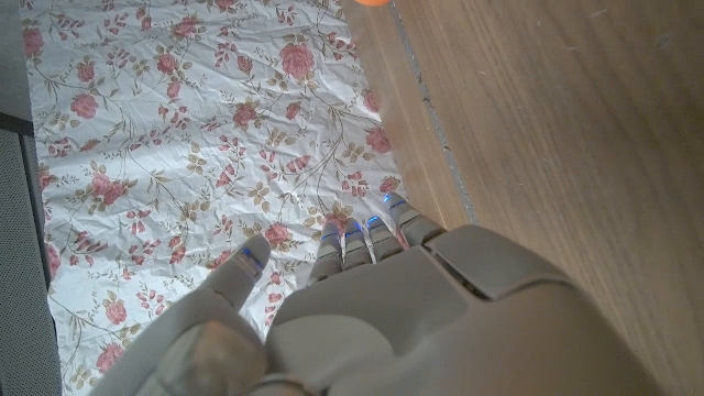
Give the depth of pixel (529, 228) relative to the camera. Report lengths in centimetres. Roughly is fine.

19 cm

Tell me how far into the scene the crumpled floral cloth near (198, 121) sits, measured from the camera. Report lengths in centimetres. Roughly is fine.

60 cm

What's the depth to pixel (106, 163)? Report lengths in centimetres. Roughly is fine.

59 cm

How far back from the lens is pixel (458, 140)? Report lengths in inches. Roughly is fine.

10 in

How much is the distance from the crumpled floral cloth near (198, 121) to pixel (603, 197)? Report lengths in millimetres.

703 mm

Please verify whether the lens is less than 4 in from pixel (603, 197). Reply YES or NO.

NO

